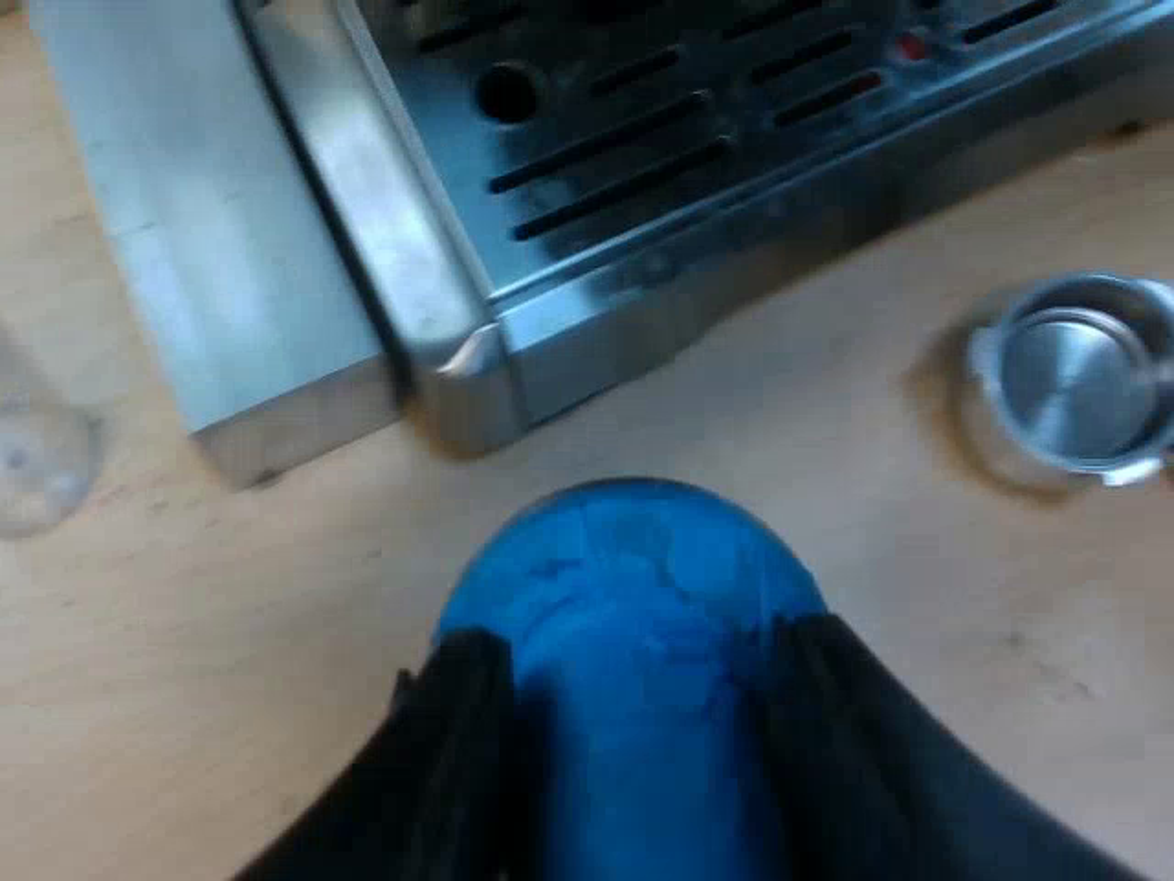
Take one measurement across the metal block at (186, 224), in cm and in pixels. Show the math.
Physical size ≈ 5.2 cm
Edges: (116, 255), (301, 175)
Size in pixels = √((301 − 116)² + (255 − 175)²) = 202 px
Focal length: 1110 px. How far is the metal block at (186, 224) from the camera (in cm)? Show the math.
Depth = focal length × physical size / size in pixels = 1110 × 5.2 / 202 = 28.6 cm
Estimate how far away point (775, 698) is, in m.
0.11
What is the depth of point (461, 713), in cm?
9.7
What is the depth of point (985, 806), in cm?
8.0
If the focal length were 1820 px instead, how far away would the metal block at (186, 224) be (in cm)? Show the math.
Depth = focal length × physical size / size in pixels = 1820 × 5.2 / 202 = 46.9 cm
